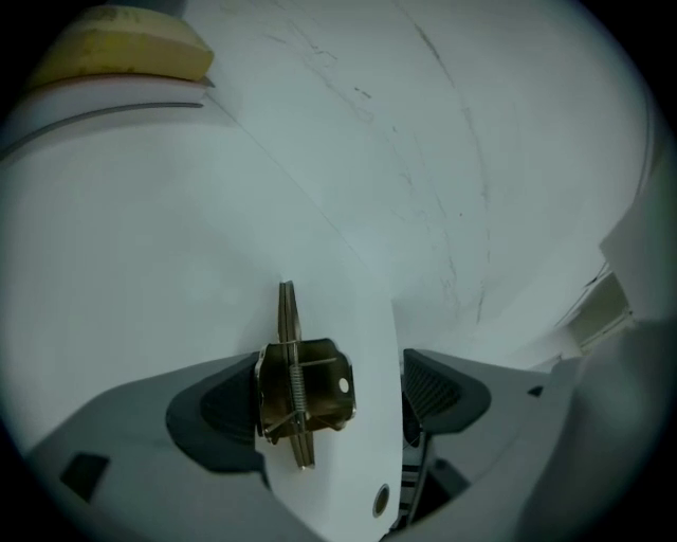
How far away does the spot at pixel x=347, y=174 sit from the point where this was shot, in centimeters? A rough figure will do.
Roughly 24 centimeters from the viewpoint.
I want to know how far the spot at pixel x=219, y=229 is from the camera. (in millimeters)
Roughly 133 millimeters.
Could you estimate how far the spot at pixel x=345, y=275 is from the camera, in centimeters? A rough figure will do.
31 centimeters from the camera.
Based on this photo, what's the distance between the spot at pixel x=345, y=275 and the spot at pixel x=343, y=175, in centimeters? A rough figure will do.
I get 18 centimeters.
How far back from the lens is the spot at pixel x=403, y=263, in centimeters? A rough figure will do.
Maybe 38 centimeters.
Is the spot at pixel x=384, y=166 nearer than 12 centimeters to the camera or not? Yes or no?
no
